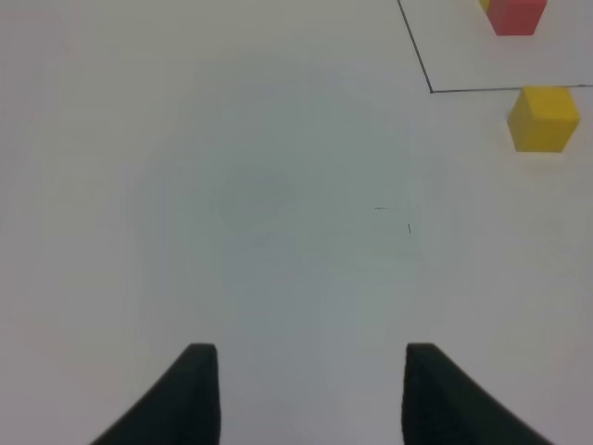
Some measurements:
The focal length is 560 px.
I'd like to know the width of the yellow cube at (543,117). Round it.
The yellow cube at (543,117) is roughly 5 centimetres across.
